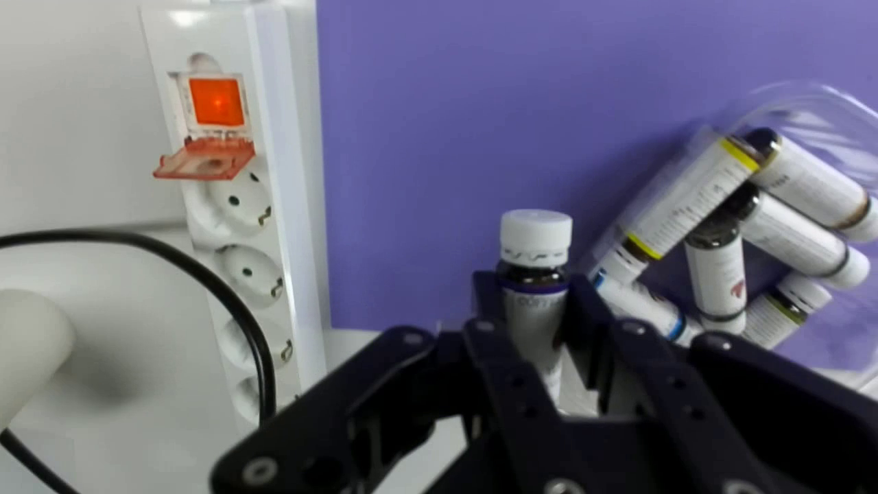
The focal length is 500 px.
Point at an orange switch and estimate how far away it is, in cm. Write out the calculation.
Position in the image: (217, 105)
Edge pixels: (193, 102), (241, 102)
Apparent size = 241 - 193 = 48 px
Actual size ~ 2.2 cm
Depth = focal length * actual size / apparent size = 500 * 2.2 / 48 = 22.9 cm
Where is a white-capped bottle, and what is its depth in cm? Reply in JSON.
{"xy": [782, 307], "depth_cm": 26.5}
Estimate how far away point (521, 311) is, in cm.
15.9
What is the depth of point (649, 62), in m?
0.234
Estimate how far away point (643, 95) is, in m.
0.241
